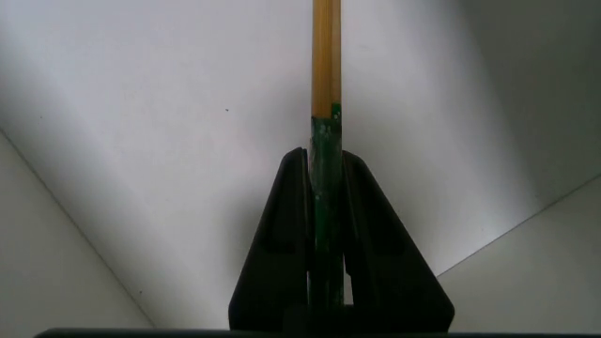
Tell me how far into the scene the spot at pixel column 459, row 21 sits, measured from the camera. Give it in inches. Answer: 7.1 in
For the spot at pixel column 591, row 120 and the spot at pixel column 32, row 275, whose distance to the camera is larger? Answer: the spot at pixel column 591, row 120
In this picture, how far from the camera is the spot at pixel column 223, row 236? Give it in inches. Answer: 7.0 in
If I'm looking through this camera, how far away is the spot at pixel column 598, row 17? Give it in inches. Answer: 7.5 in
